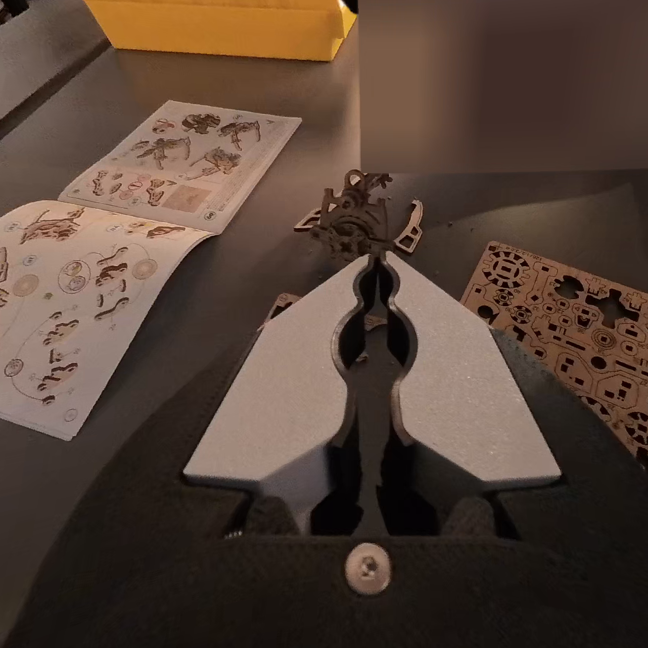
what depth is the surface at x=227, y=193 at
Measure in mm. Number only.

314

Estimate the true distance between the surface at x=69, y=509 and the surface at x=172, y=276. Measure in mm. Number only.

136

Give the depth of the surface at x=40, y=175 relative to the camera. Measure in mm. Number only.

356

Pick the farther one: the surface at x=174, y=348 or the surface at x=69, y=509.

surface at x=174, y=348

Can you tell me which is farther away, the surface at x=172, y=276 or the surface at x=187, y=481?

surface at x=172, y=276

